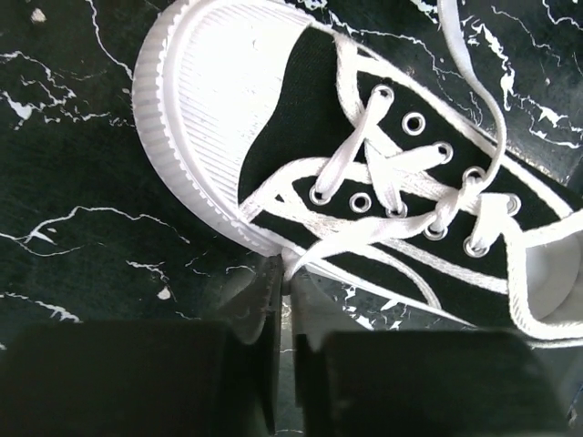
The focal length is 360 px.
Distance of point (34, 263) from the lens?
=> 15.2 centimetres
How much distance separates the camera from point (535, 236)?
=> 12.5 centimetres
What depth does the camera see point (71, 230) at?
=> 15.4 centimetres
